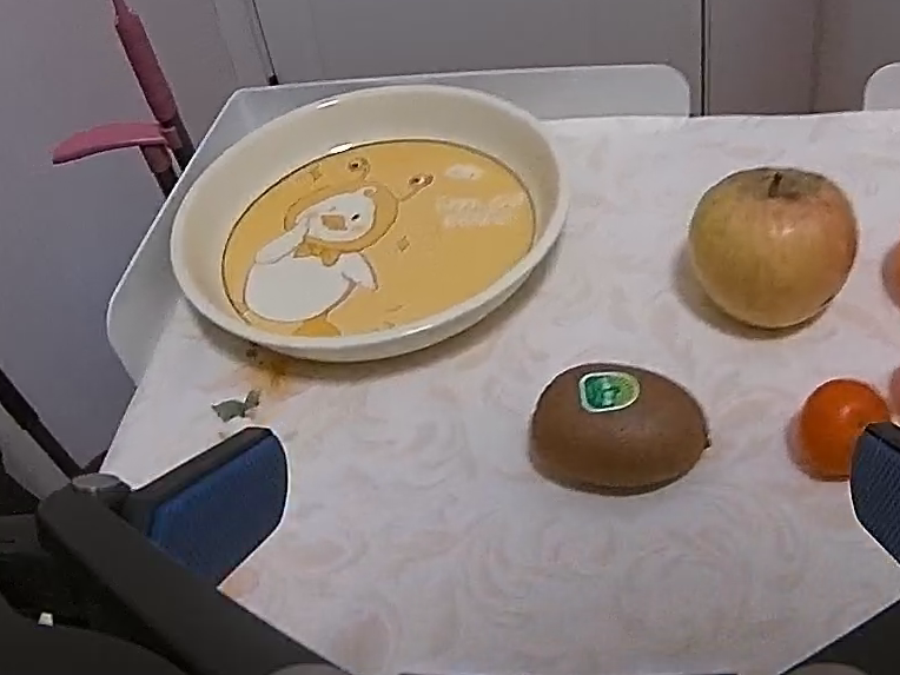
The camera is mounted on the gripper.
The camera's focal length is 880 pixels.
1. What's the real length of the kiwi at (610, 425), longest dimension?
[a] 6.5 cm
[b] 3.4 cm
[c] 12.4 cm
[a] 6.5 cm
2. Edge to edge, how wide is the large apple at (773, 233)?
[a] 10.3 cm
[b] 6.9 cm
[b] 6.9 cm
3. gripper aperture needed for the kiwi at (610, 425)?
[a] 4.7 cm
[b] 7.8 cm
[a] 4.7 cm
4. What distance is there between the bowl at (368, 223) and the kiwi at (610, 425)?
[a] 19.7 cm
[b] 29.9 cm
[a] 19.7 cm
